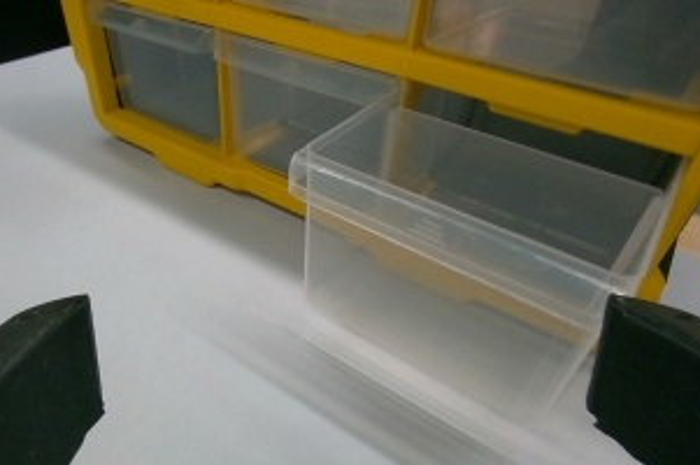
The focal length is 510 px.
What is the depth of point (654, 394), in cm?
7.8
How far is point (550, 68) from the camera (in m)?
0.202
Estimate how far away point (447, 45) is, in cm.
22.2
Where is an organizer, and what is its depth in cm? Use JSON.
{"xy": [480, 238], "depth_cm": 15.4}
